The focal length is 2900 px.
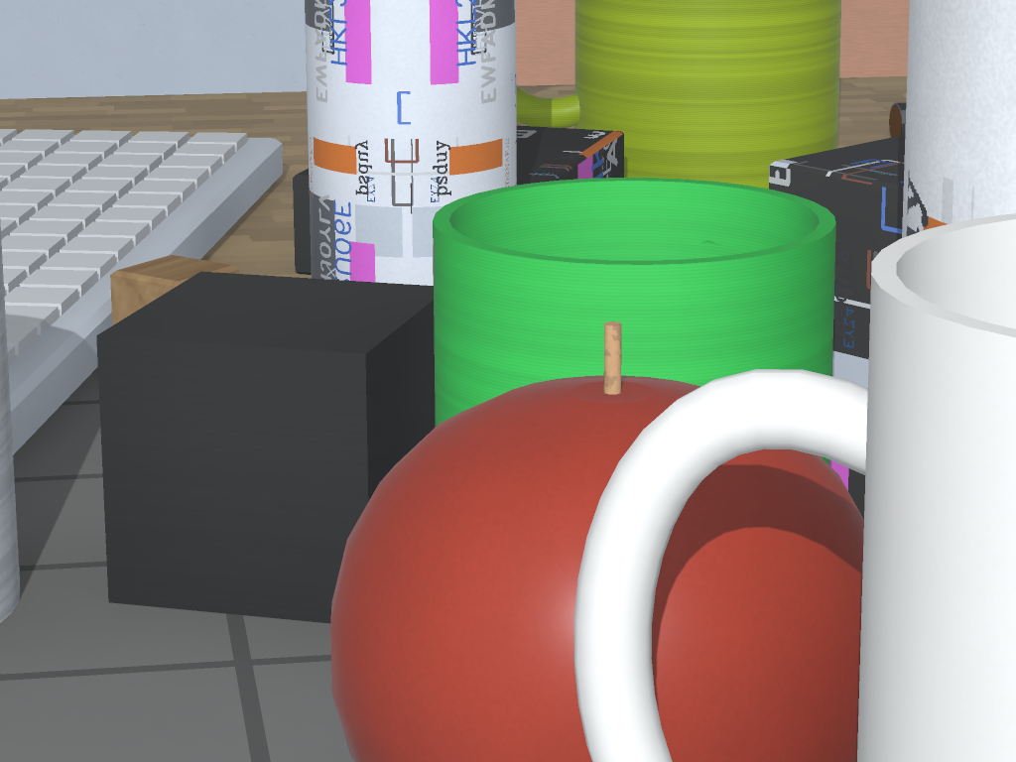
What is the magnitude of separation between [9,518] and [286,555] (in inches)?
2.11

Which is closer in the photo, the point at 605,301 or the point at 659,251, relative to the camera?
the point at 605,301

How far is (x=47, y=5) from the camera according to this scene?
408.7 cm

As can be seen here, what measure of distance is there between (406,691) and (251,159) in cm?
52.2

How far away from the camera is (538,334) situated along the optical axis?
19.46 inches

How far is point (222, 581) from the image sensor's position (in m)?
0.551

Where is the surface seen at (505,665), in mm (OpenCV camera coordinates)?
(0, 38, 391)

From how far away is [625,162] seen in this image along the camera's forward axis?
0.908 meters

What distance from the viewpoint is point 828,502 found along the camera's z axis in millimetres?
411

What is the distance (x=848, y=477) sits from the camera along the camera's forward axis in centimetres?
59.3

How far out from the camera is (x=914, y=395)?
1.090ft

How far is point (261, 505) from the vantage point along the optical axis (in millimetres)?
545

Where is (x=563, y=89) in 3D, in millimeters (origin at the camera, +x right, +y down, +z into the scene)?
(21, -111, 1111)

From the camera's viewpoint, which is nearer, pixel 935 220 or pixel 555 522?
pixel 555 522

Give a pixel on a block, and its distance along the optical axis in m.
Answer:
(255, 436), 0.541 m

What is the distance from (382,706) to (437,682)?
13 millimetres

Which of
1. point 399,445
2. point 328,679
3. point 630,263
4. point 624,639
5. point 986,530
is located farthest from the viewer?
point 399,445
